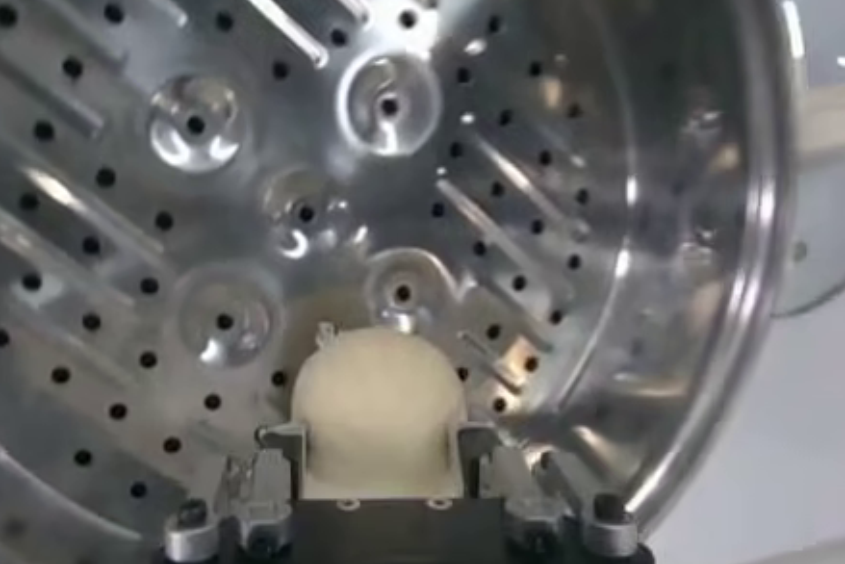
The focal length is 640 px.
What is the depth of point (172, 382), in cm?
23.0
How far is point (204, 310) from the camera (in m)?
0.229
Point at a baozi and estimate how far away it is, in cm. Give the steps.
Position in the image: (378, 410)
Edge pixels: (291, 411), (466, 411)
Span in pixels = 466 − 291 = 175 px
Real span ≈ 6.4 cm
Distance = focal length × real span ÷ span in pixels = 640 × 6.4 ÷ 175 = 23.4 cm
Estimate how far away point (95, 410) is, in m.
0.225
